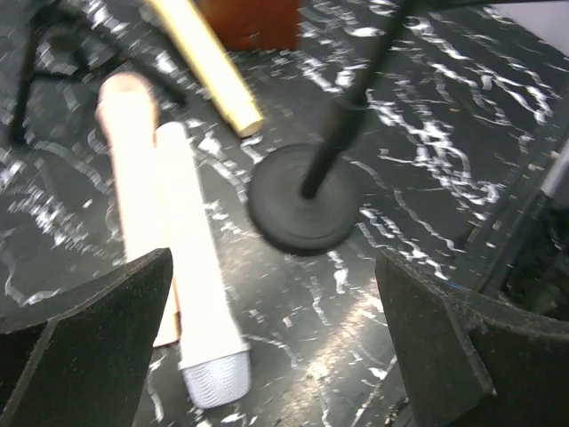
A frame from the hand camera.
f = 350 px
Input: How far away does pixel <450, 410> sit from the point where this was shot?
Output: Approximately 9 cm.
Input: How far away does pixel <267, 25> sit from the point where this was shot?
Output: Approximately 36 cm.
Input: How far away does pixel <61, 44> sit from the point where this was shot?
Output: Approximately 26 cm.
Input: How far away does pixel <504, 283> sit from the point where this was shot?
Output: Approximately 33 cm.
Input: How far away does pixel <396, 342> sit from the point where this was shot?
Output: Approximately 13 cm.
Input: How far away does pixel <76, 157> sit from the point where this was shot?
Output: Approximately 32 cm.
